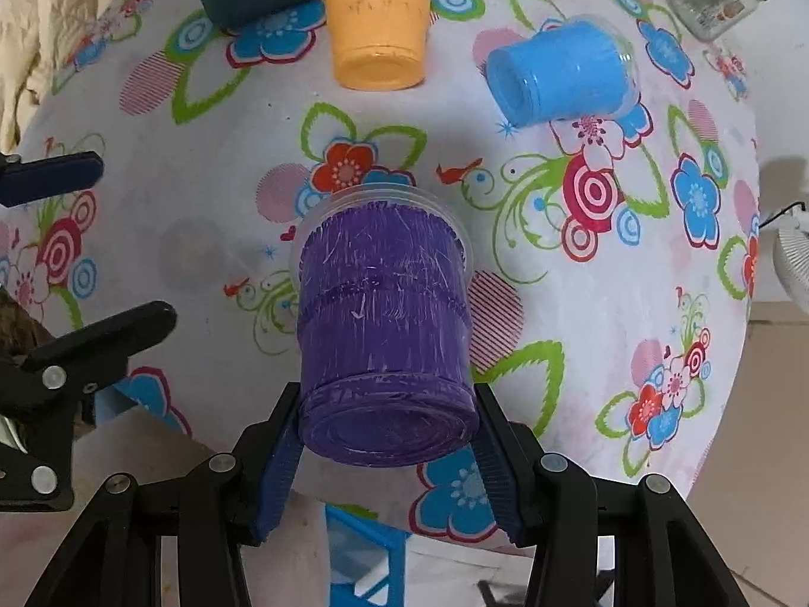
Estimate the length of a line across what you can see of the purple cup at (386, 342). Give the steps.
Physical span ≈ 9.9 cm
Edge pixels: (382, 183), (390, 467)
Apparent span = sqrt((390 - 382)^2 + (467 - 183)^2) = 284 px
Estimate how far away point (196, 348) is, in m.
0.198
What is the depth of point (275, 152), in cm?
20.4
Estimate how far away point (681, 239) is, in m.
0.222
